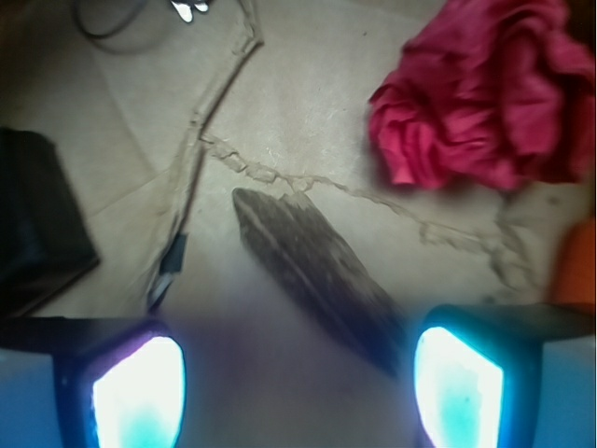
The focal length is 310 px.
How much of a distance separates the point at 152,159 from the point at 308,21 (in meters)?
0.070

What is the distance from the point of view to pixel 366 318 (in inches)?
3.91

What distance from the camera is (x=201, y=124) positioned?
10.2 centimetres

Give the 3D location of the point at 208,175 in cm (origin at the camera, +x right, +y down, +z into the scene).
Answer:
(-2.5, -1.8, 10.2)

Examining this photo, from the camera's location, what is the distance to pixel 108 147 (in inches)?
4.05

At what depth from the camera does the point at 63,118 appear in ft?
0.340

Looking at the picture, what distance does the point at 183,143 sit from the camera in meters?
0.102

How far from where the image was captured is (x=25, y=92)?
0.342ft

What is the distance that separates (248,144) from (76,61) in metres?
0.071

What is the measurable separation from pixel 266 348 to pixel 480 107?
91mm

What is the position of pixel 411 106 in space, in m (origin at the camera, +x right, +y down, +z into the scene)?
(0.034, -0.032, 0.079)

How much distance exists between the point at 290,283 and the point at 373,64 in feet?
0.253

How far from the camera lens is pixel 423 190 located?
0.326ft

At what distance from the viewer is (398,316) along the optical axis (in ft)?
0.325

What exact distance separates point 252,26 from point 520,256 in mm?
118

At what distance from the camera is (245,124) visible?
4.00 inches

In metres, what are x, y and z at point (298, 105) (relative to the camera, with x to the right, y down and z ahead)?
(0.005, -0.041, 0.101)

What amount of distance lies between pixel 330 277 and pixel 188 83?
80 millimetres
